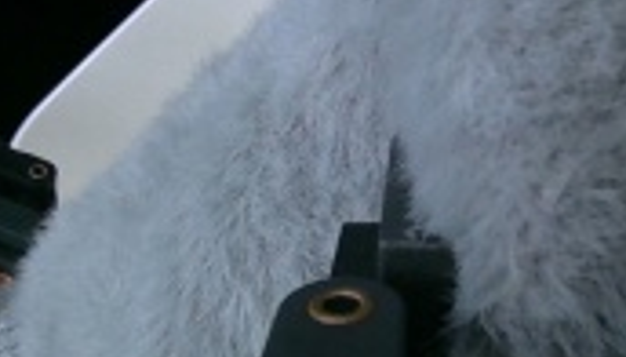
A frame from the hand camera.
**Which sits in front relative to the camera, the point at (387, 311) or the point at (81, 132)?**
the point at (387, 311)

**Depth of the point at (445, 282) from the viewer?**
7.8 cm

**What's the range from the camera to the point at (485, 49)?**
7.5 cm

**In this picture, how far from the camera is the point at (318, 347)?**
6.7 cm

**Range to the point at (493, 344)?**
7.7 cm

